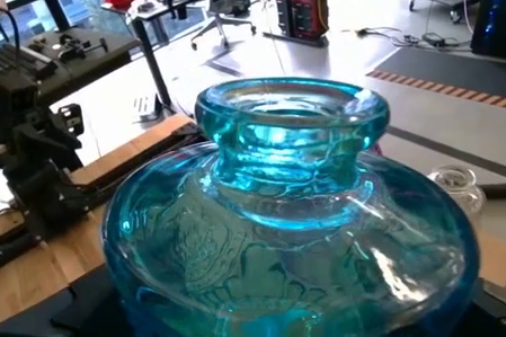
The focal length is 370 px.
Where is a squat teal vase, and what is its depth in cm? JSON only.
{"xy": [290, 248], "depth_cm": 6.6}
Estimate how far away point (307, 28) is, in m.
3.242
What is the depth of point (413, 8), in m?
3.273
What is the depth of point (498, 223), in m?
1.523
